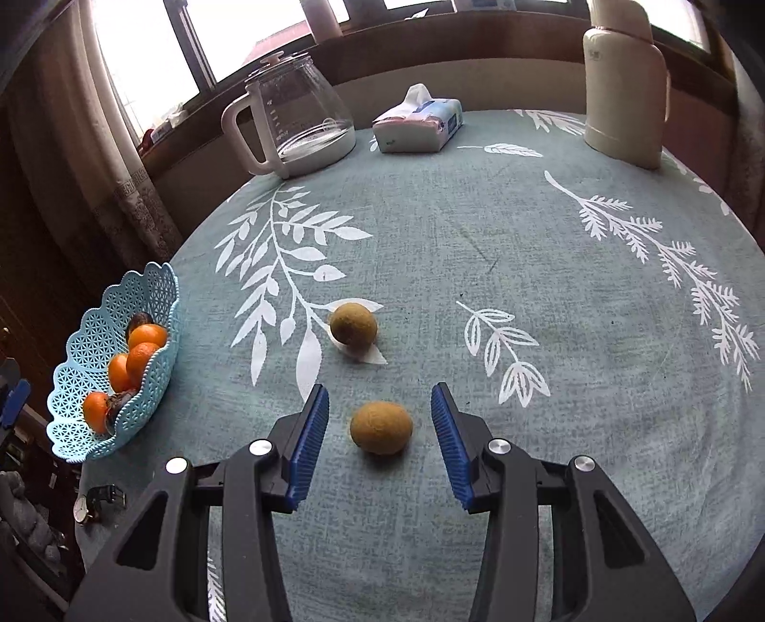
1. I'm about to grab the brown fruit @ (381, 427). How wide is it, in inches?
1.1 in.
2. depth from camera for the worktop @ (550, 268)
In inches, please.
6.8 in.
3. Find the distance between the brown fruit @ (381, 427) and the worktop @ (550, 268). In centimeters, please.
14.9 cm.
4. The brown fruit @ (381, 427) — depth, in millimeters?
121 mm.
